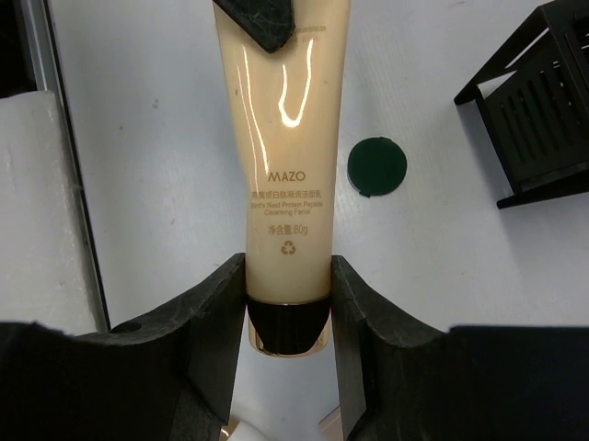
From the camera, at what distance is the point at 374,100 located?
32.9 centimetres

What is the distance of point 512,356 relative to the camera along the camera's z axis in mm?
32

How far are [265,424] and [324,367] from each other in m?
0.071

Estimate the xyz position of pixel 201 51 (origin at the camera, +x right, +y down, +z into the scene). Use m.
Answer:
(-0.097, -0.159, 0.342)

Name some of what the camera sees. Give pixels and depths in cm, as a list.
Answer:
- tube [284, 165]: 12.4 cm

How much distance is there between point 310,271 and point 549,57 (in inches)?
7.75

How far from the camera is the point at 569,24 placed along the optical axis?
7.64 inches

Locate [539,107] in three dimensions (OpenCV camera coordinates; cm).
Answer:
(15.7, -7.3, 23.6)

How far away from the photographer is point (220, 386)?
0.098 meters

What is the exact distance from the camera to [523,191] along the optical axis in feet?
0.975

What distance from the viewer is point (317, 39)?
0.125m

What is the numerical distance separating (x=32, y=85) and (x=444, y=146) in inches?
15.44

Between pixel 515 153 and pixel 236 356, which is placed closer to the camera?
pixel 236 356

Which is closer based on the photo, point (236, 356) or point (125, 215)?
point (236, 356)

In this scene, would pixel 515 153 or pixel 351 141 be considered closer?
pixel 515 153

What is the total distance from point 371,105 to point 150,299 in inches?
10.54

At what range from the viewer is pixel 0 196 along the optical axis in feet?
1.101

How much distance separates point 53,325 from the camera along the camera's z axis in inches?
12.73
